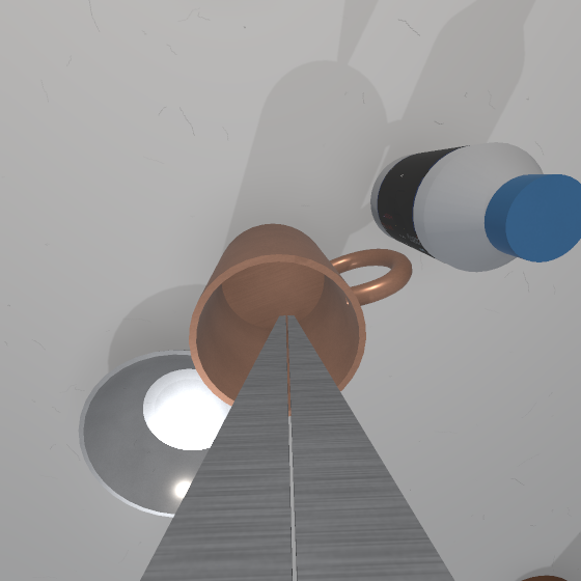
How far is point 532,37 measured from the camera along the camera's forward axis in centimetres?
22.2

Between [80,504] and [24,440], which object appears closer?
[24,440]

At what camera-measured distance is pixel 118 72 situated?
0.213 meters

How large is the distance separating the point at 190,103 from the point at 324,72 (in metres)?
0.081

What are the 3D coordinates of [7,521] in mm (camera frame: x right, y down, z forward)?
(-226, 184, 297)

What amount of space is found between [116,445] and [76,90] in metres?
0.228

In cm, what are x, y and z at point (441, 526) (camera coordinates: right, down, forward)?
(13.4, 21.0, 33.1)

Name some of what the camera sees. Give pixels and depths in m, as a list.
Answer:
- bowl [149,430]: 0.277 m
- bottle [477,206]: 0.143 m
- mug [284,293]: 0.254 m

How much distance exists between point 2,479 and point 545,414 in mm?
431

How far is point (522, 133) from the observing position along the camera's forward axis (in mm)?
238

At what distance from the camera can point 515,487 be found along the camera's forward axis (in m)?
0.324

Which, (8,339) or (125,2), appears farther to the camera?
(8,339)

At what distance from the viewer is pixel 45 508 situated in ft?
0.973

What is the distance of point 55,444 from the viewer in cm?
28.0

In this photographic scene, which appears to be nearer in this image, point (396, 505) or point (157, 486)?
point (396, 505)

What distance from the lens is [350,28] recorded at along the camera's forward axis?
0.703 feet

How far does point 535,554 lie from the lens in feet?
1.147

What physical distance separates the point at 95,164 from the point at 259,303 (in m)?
0.132
